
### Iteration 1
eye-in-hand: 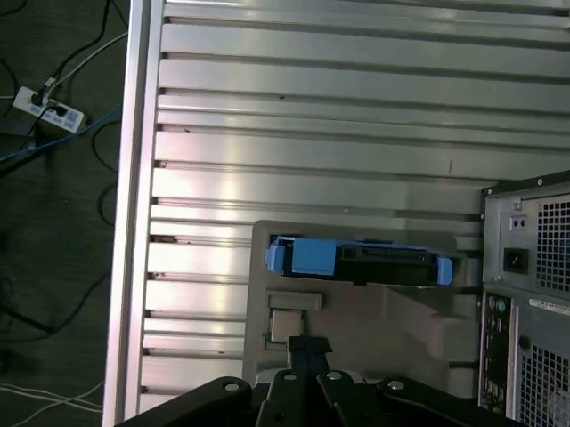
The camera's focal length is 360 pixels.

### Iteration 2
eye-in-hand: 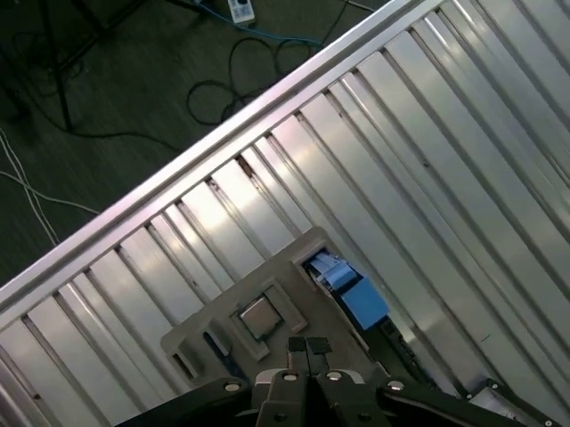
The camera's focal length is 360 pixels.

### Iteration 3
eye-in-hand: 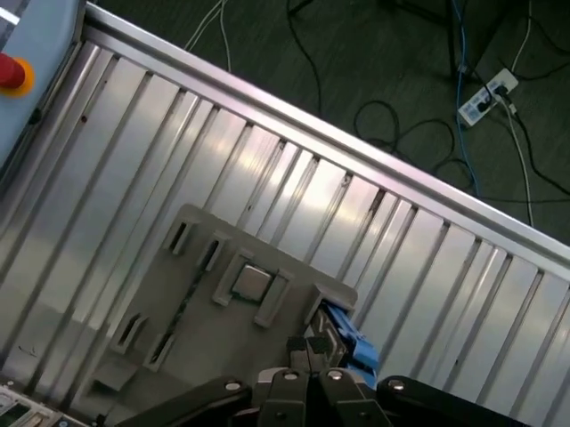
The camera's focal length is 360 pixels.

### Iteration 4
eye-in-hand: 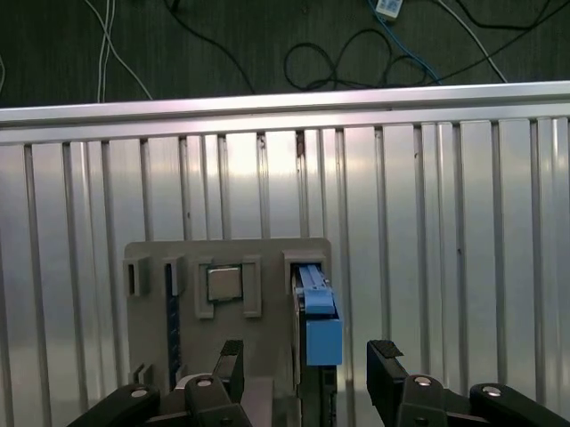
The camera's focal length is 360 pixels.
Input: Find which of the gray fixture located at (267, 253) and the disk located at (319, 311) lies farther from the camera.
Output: The gray fixture.
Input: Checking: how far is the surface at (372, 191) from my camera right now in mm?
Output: About 362 mm.
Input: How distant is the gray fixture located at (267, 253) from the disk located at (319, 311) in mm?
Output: About 158 mm.
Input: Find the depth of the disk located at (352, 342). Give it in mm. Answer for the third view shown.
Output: About 229 mm.
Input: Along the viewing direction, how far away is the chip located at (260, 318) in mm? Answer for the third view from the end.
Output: About 358 mm.
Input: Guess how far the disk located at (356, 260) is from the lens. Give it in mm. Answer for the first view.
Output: About 224 mm.
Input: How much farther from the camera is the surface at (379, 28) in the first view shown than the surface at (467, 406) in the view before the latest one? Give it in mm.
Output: 294 mm.
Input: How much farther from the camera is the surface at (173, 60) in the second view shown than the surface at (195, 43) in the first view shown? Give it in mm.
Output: 835 mm.
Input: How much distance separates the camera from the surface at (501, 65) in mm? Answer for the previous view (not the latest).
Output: About 1237 mm.
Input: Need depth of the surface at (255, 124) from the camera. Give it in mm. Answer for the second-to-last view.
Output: About 381 mm.
